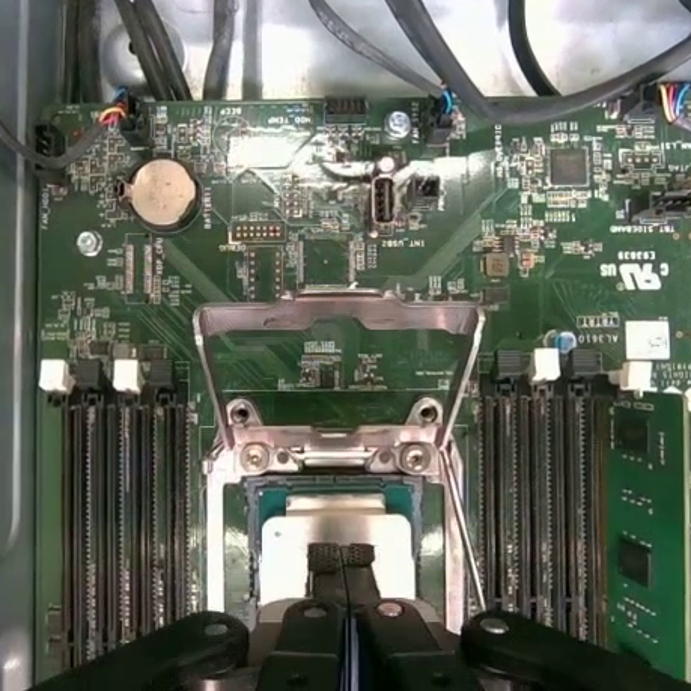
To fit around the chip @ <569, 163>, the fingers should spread 1.1 centimeters.
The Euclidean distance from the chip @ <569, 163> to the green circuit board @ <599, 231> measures 2.2 centimeters.
